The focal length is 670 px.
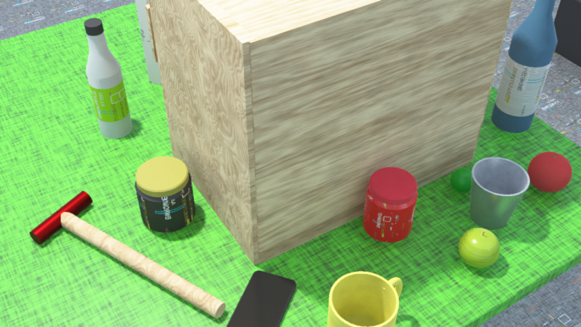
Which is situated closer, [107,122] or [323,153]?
[323,153]

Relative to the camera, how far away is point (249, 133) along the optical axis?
857mm

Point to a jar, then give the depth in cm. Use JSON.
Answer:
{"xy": [390, 204], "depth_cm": 100.8}

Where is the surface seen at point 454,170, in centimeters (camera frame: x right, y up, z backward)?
(28.2, -1.3, -114.7)

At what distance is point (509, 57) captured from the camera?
3.918 ft

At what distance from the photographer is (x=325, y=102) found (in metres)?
0.895

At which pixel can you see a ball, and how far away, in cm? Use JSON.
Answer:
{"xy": [461, 180], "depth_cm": 112.5}

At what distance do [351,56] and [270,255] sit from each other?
1.134ft

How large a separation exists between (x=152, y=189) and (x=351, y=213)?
0.321 m

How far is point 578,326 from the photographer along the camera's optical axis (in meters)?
1.947

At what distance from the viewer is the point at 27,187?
115.9cm

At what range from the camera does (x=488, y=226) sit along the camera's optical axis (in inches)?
42.69

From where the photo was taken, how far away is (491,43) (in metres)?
1.023

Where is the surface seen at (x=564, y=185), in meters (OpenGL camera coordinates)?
(0.462, -0.038, -1.123)

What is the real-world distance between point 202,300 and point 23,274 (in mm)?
290

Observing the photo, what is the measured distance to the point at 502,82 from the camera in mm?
1236

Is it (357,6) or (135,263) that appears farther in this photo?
(135,263)

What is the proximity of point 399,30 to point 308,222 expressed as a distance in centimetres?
32.9

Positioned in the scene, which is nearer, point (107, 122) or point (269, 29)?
point (269, 29)

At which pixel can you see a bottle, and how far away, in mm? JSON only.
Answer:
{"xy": [106, 84], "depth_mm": 1172}
